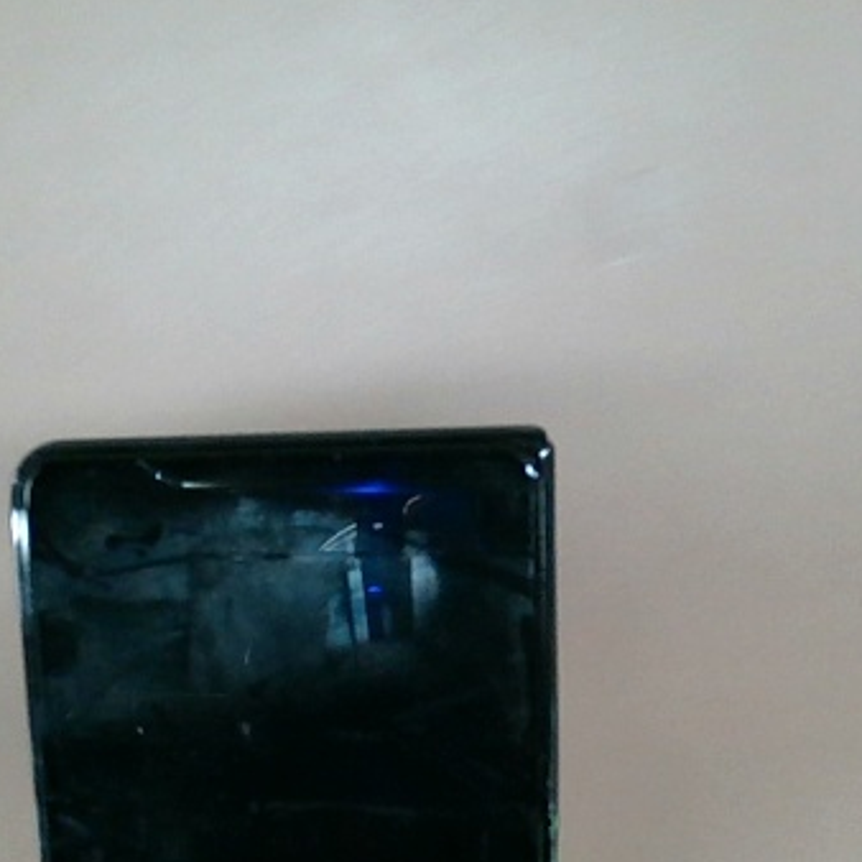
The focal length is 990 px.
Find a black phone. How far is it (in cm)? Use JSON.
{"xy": [292, 633], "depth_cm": 13.0}
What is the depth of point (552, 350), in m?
0.367
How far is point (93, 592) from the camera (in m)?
0.129
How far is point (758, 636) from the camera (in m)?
0.402
